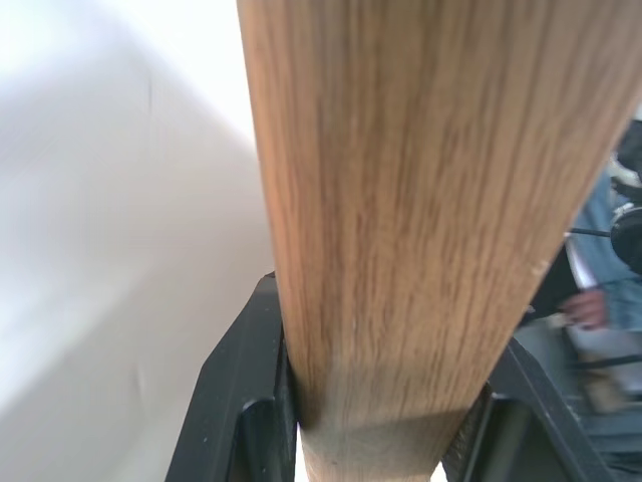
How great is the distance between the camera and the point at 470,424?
0.212 feet

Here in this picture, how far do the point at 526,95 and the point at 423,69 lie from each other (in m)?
0.015

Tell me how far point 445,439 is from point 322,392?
2.5 centimetres

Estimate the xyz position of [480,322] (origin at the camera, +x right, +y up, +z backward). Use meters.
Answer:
(0.023, -0.011, -0.056)

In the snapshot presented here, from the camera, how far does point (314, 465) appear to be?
0.081 metres

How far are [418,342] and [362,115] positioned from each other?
3.4 cm

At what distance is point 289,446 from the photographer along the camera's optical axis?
0.066 metres

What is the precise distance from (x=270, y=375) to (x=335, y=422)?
17mm

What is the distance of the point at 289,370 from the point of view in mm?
66

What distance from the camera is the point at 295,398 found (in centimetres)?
7.0

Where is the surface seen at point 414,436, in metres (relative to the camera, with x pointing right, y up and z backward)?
(0.017, -0.034, -0.070)

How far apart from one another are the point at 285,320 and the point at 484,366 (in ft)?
0.101

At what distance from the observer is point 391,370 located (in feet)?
0.197

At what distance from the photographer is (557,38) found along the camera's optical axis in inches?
1.91

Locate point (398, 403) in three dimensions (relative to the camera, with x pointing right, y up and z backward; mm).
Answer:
(13, -26, -64)

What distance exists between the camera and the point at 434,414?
6.5cm

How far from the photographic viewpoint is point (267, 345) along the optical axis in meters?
0.065
